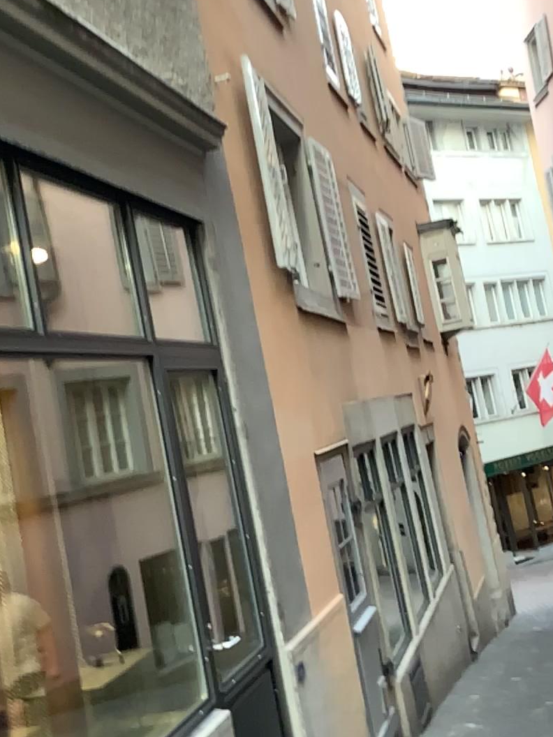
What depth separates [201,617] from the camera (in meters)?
4.77

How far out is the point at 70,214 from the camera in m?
4.54

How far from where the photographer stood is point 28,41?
156 inches

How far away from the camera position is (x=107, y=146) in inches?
181
